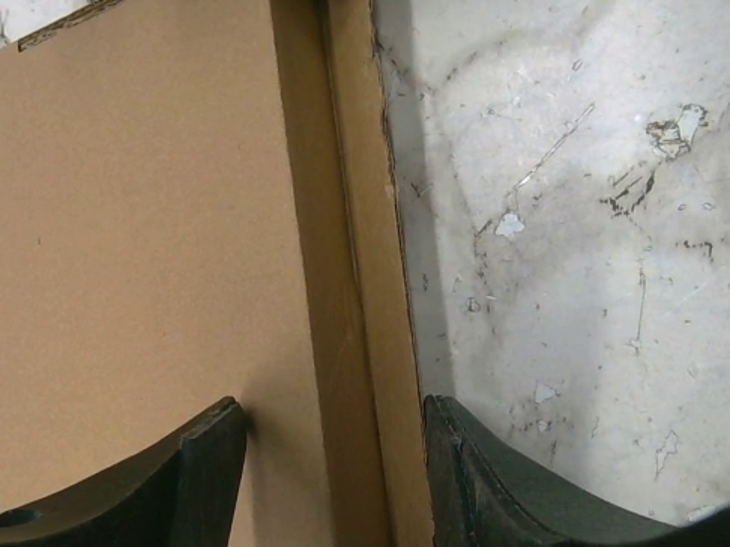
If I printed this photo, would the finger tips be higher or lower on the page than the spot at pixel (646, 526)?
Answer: In the photo, the finger tips appear higher than the spot at pixel (646, 526).
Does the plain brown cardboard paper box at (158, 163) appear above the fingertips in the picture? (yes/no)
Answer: Yes.
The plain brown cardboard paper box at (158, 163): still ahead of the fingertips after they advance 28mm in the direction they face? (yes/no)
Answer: Yes.
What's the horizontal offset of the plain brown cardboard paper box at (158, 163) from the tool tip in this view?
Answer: Maybe 1.9in left.
